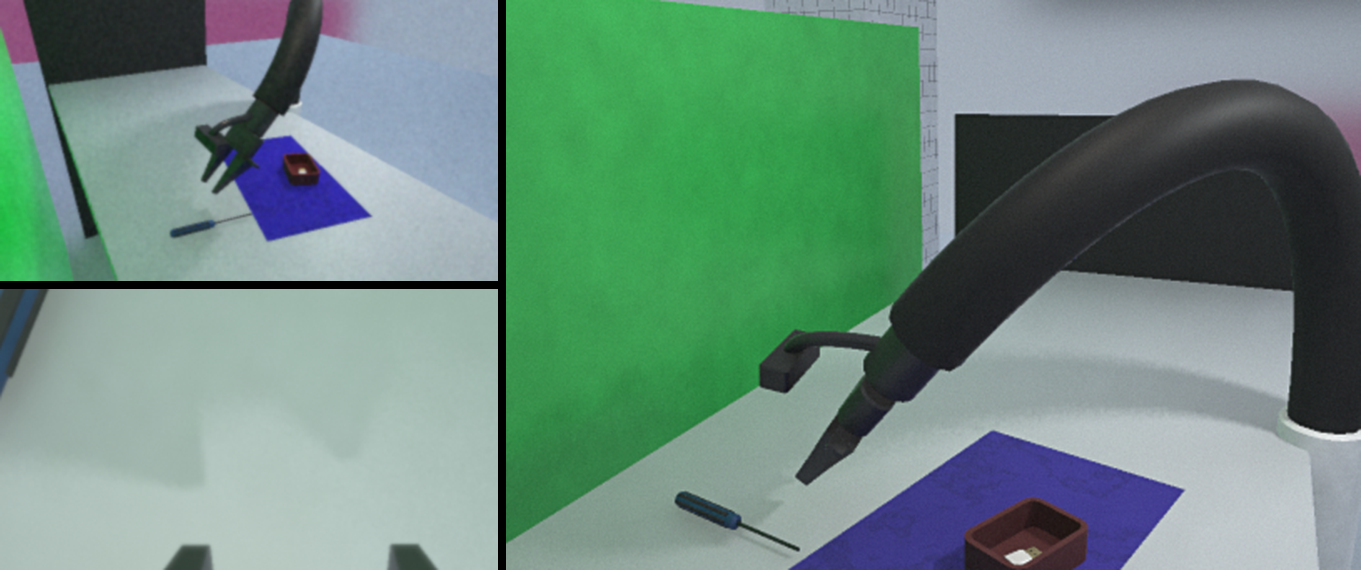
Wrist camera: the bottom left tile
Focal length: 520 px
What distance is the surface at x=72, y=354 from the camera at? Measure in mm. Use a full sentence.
The surface at x=72, y=354 has a depth from the camera of 132 millimeters.
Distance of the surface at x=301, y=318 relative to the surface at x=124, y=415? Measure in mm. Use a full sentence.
distance from the surface at x=124, y=415 to the surface at x=301, y=318 is roughly 51 millimeters
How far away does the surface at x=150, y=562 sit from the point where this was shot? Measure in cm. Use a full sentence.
Measured from the camera, the surface at x=150, y=562 is 12.2 centimeters away.
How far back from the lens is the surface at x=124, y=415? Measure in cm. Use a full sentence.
The estimated depth of the surface at x=124, y=415 from the camera is 12.9 centimeters.
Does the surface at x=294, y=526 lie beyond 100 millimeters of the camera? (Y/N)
Y
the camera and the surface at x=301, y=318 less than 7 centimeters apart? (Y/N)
N
